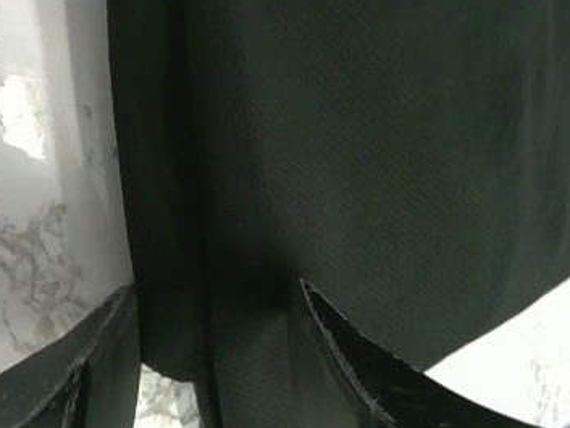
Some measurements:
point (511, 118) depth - 8.1in
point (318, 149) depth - 6.1in
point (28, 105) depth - 4.8in
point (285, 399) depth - 6.9in
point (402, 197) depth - 7.0in
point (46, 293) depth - 5.3in
